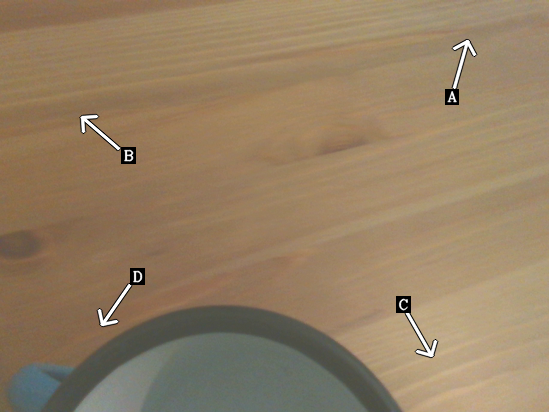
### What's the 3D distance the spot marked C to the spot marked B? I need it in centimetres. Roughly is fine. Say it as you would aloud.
twenty-two centimetres

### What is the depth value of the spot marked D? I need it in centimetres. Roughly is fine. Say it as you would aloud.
twenty-four centimetres

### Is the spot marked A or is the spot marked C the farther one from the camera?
the spot marked A

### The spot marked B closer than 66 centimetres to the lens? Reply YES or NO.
YES

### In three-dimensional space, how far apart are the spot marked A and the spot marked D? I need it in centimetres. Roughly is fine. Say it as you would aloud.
twenty-eight centimetres

